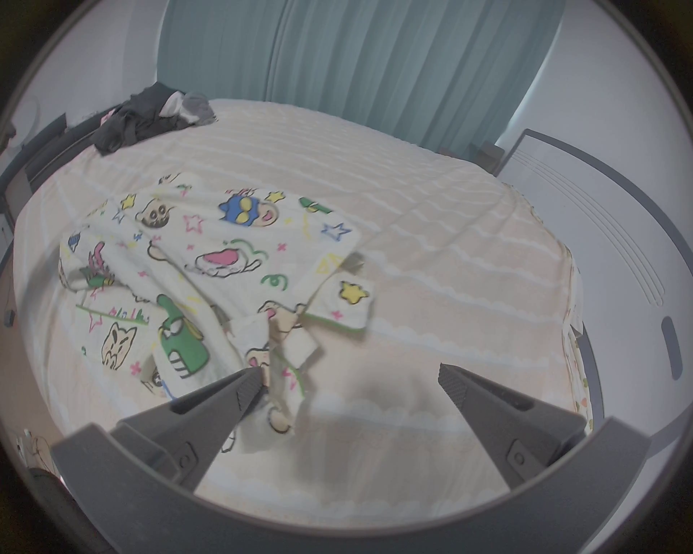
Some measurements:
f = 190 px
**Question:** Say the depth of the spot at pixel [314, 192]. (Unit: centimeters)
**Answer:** 28.2 centimeters

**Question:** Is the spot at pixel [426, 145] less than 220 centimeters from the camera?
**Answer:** yes

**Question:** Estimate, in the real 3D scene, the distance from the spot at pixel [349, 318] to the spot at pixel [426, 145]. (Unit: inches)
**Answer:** 62.7 inches

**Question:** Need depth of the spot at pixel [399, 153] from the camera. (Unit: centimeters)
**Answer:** 62.6 centimeters

